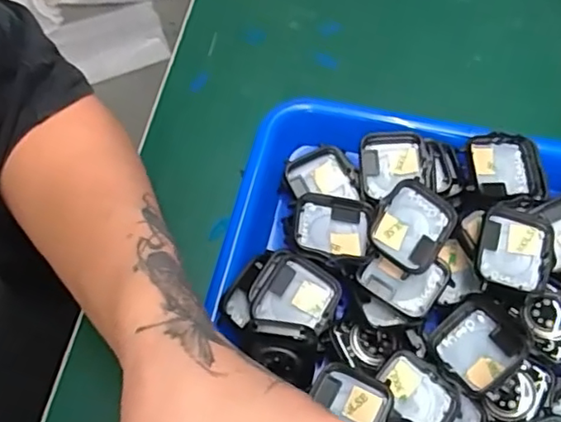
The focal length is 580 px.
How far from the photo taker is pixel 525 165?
0.331m

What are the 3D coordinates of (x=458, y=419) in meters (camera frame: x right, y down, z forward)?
(0.089, 0.103, 0.280)

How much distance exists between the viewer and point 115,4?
1.404 m

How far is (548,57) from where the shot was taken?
1.348ft

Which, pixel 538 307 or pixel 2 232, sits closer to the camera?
pixel 538 307

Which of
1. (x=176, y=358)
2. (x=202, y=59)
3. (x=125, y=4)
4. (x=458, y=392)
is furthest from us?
(x=125, y=4)

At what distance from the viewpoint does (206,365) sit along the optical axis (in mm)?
202

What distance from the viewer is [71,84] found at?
342mm

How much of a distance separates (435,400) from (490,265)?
0.074 metres

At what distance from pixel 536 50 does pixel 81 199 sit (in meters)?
0.329

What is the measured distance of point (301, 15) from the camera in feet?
1.427

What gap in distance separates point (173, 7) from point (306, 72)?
45.15 inches

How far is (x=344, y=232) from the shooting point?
1.025 ft

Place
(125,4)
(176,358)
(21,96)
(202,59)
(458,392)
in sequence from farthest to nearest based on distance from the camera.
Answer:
(125,4) > (202,59) > (21,96) > (458,392) > (176,358)

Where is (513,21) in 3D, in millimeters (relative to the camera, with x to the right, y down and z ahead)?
(171, -138, 421)

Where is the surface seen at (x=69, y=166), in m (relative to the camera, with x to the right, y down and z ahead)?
(-0.106, -0.022, 0.301)

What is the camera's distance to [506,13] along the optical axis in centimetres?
42.4

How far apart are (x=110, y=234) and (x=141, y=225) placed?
14mm

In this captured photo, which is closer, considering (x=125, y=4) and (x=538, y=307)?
(x=538, y=307)

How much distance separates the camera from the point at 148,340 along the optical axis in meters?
0.211

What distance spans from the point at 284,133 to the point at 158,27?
3.753 feet

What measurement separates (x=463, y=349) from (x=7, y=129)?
0.263 metres

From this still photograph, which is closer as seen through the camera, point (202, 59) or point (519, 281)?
point (519, 281)
